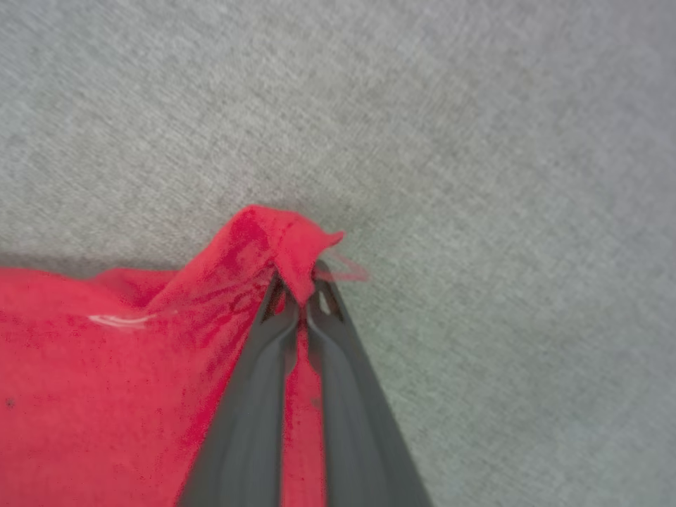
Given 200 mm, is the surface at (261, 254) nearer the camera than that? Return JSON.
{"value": true}

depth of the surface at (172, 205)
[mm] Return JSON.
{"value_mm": 99}

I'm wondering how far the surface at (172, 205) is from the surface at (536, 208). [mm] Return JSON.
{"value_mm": 115}

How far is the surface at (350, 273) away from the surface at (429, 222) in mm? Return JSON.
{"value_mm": 30}

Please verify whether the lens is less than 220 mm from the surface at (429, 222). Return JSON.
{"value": true}

